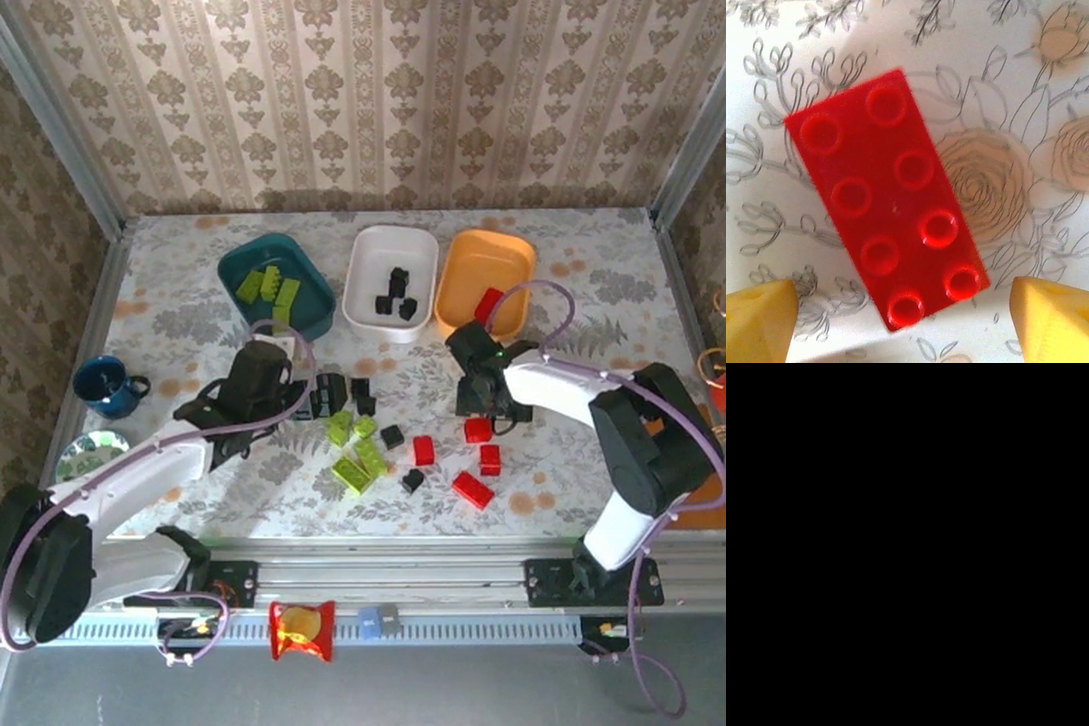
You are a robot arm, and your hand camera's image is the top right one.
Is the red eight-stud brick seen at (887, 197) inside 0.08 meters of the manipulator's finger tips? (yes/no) Yes.
